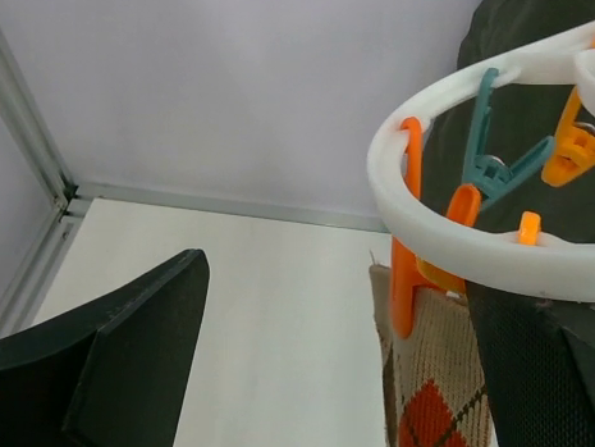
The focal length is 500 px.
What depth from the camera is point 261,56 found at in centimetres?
52.4

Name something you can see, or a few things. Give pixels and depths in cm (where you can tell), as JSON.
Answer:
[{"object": "orange peg", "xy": [403, 272], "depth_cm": 15.6}, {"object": "ring", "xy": [485, 238]}]

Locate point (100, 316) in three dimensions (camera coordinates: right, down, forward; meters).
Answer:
(-0.037, 0.018, 0.097)

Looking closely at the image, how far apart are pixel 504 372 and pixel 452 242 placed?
31 millimetres

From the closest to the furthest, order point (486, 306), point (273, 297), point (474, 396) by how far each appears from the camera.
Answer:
1. point (486, 306)
2. point (474, 396)
3. point (273, 297)

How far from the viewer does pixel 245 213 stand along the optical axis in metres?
0.696

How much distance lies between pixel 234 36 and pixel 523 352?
1.569 ft

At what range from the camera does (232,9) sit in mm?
486

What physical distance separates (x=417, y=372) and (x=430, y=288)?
29mm

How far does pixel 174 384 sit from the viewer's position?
0.126m

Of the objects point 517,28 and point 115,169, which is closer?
point 517,28

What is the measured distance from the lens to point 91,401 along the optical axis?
0.086 m

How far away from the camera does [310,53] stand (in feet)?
1.679

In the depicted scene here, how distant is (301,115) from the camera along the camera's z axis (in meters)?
0.581

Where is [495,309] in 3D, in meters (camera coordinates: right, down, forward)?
(0.047, 0.020, 0.117)

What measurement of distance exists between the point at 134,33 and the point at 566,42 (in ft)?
1.538

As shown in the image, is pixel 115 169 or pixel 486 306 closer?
pixel 486 306

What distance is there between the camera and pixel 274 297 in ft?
2.015
